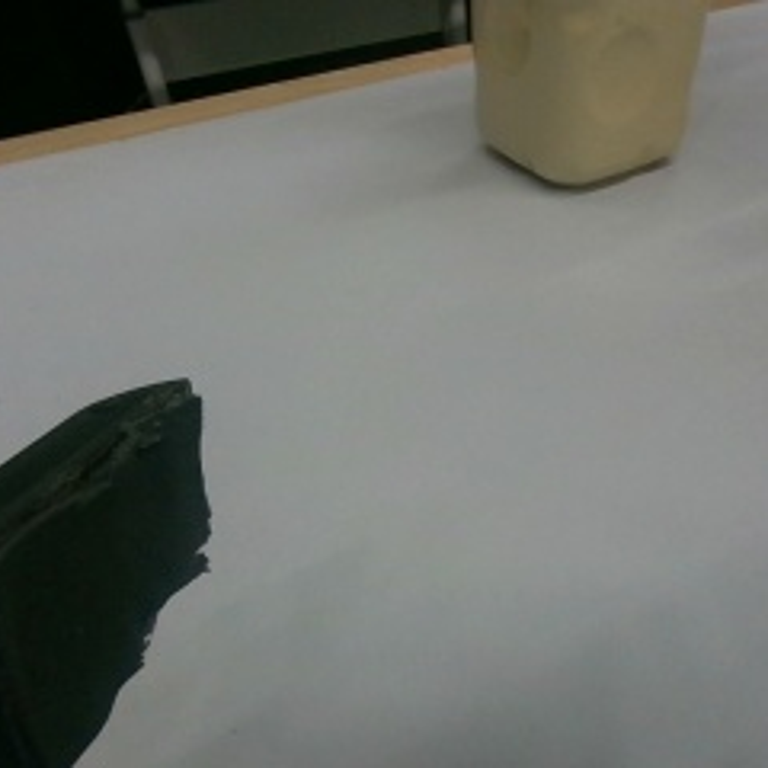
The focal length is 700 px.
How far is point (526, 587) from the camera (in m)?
0.169
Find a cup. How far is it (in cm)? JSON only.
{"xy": [587, 81], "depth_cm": 28.1}
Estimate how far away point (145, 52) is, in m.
1.464
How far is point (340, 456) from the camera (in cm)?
20.1
